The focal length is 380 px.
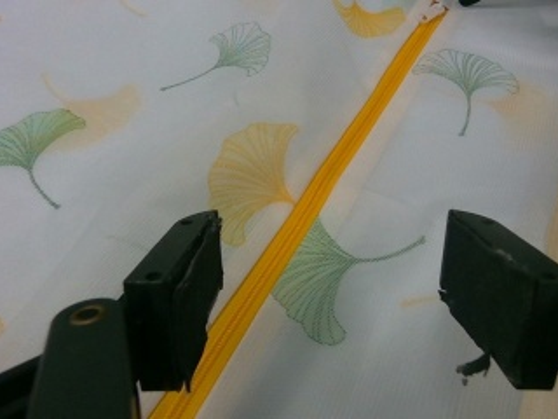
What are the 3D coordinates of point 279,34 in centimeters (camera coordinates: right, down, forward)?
(0.1, -10.5, 22.6)

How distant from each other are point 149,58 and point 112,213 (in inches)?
4.06

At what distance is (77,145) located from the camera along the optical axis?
0.180m

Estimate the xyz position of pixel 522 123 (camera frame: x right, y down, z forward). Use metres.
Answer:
(0.124, -0.044, 0.183)

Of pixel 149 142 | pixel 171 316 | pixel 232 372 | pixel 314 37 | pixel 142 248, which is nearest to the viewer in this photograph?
pixel 171 316

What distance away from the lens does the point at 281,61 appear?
0.685ft

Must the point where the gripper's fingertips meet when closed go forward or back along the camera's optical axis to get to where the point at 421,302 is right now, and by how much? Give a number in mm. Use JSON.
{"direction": "forward", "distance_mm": 22}

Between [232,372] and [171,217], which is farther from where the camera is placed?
[171,217]

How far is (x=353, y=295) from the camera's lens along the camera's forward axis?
0.136m

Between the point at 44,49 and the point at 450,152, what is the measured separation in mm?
227

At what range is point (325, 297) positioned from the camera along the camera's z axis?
13.6 cm

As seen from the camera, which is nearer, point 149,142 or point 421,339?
point 421,339

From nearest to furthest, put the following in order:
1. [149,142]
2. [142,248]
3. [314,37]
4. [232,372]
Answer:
[232,372], [142,248], [149,142], [314,37]

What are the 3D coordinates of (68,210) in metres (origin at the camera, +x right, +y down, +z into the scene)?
(-0.086, 0.000, 0.160)

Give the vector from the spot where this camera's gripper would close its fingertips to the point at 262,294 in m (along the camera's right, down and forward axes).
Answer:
(-0.023, 0.023, 0.024)

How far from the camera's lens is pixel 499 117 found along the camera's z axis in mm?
184

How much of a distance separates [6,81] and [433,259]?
0.229 metres

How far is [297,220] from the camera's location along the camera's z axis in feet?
0.502

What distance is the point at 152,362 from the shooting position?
71 mm

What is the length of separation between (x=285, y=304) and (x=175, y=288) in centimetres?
6.9

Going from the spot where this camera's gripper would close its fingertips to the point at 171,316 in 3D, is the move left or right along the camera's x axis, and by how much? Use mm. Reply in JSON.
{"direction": "left", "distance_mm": 36}

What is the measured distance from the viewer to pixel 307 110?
18.6cm

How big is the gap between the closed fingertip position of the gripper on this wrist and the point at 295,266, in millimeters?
34

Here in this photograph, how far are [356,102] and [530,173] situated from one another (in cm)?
9.0

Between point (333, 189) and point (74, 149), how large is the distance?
4.73 inches

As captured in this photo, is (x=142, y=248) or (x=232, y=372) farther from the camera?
(x=142, y=248)

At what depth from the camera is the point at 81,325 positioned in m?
0.065
